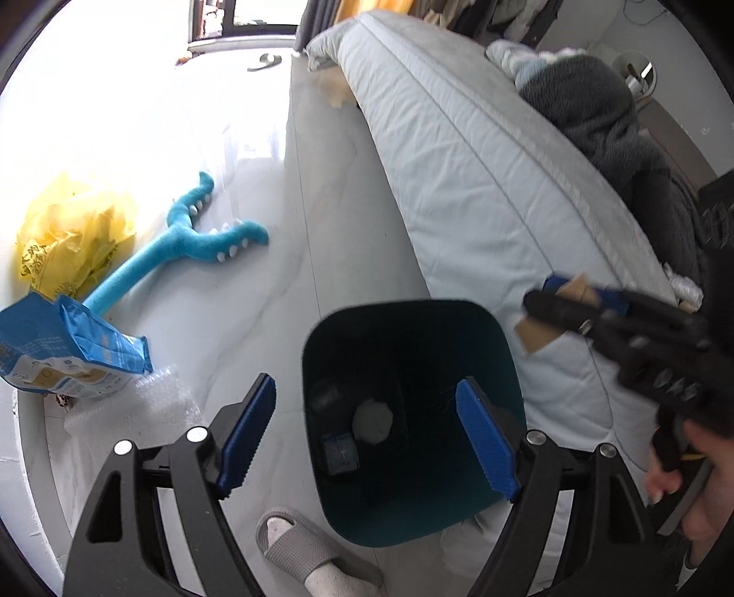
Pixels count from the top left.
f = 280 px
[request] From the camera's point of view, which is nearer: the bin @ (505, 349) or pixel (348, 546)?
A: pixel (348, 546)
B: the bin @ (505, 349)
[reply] B
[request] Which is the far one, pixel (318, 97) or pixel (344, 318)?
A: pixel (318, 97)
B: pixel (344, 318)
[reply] A
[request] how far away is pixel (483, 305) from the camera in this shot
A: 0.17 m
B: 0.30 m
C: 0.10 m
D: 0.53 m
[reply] B
